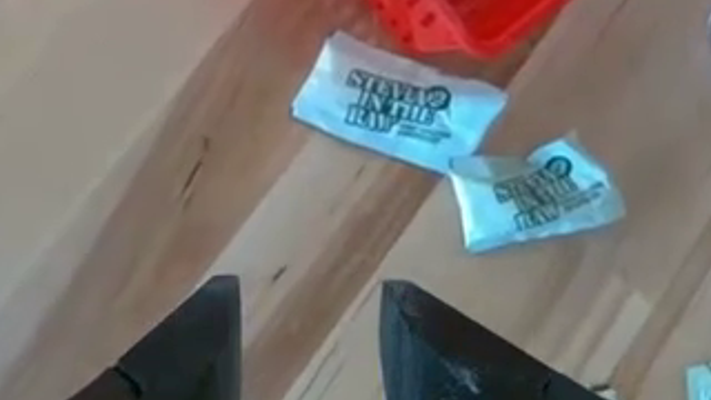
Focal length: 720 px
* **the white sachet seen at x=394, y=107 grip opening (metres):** 0.03
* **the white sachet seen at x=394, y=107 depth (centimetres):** 23
